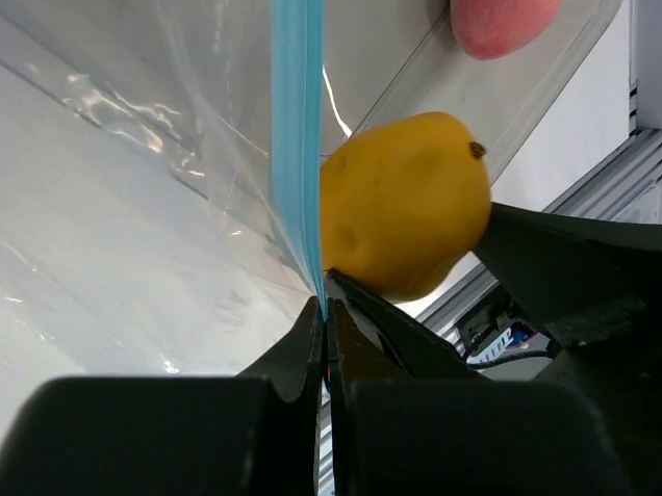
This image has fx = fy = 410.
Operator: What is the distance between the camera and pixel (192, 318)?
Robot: Around 32.1 cm.
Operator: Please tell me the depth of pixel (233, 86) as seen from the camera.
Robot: Around 27.2 cm.
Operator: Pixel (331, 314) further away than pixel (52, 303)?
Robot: No.
